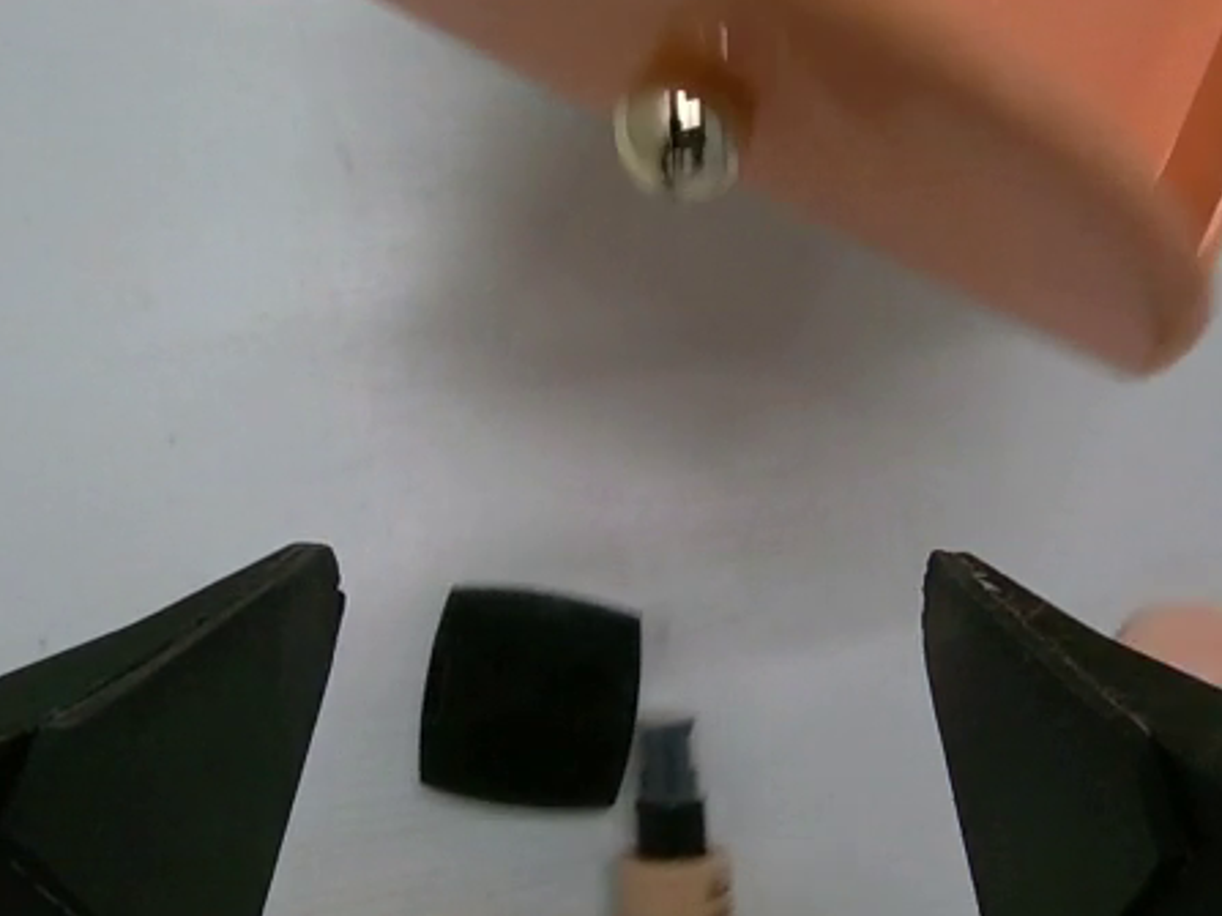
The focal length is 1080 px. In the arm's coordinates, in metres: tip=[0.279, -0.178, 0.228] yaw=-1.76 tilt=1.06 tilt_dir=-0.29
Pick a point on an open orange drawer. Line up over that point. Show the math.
Open orange drawer: pixel (903, 61)
Where the gripper would land: (536, 603)
Error right in the image: about 0.036 m
Error up in the image: about 0.072 m
Image right, in the arm's axes = (cos(yaw), sin(yaw)) = (cos(-1.76), sin(-1.76)) = (-0.188, -0.982)
Image up, in the arm's axes = (-sin(yaw), cos(yaw)) = (0.982, -0.188)
Move = error right * image right + error up * image up = 0.036 * (-0.188, -0.982) + 0.072 * (0.982, -0.188) = (0.064, -0.049) m
Goal = tip + move = (0.279, -0.178) + (0.064, -0.049) = (0.343, -0.227) m
Length of the move = sqrt(0.064^2 + (-0.049)^2) = 0.081 m
Lined up before the move (within 0.02 m)? 0.081 >= 0.02, so no
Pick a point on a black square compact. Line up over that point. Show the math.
Black square compact: pixel (526, 698)
Where the gripper would land: (536, 603)
Error right in the image: about -0.003 m
Error up in the image: about -0.029 m
Image right, in the arm's axes = (cos(yaw), sin(yaw)) = (cos(-1.76), sin(-1.76)) = (-0.188, -0.982)
Image up, in the arm's axes = (-sin(yaw), cos(yaw)) = (0.982, -0.188)
Move = error right * image right + error up * image up = -0.003 * (-0.188, -0.982) + (-0.029) * (0.982, -0.188) = (-0.028, 0.008) m
Goal = tip + move = (0.279, -0.178) + (-0.028, 0.008) = (0.251, -0.170) m
Length of the move = sqrt((-0.028)^2 + 0.008^2) = 0.029 m
Lined up before the move (within 0.02 m)? 0.029 >= 0.02, so no
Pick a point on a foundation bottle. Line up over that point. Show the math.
Foundation bottle: pixel (676, 909)
Where the gripper would land: (536, 603)
Error right in the image: about 0.043 m
Error up in the image: about -0.092 m
Image right, in the arm's axes = (cos(yaw), sin(yaw)) = (cos(-1.76), sin(-1.76)) = (-0.188, -0.982)
Image up, in the arm's axes = (-sin(yaw), cos(yaw)) = (0.982, -0.188)
Move = error right * image right + error up * image up = 0.043 * (-0.188, -0.982) + (-0.092) * (0.982, -0.188) = (-0.098, -0.025) m
Goal = tip + move = (0.279, -0.178) + (-0.098, -0.025) = (0.181, -0.203) m
Length of the move = sqrt((-0.098)^2 + (-0.025)^2) = 0.101 m
Lined up before the move (within 0.02 m)? 0.101 >= 0.02, so no
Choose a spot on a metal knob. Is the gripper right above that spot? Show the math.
Metal knob: pixel (676, 127)
Where the gripper would land: (536, 603)
Error right in the image: about 0.009 m
Error up in the image: about 0.073 m
Image right, in the arm's axes = (cos(yaw), sin(yaw)) = (cos(-1.76), sin(-1.76)) = (-0.188, -0.982)
Image up, in the arm's axes = (-sin(yaw), cos(yaw)) = (0.982, -0.188)
Move = error right * image right + error up * image up = 0.009 * (-0.188, -0.982) + 0.073 * (0.982, -0.188) = (0.070, -0.023) m
Goal = tip + move = (0.279, -0.178) + (0.070, -0.023) = (0.349, -0.201) m
Length of the move = sqrt(0.070^2 + (-0.023)^2) = 0.074 m
Lined up (within 0.02 m)? 0.074 >= 0.02, so no
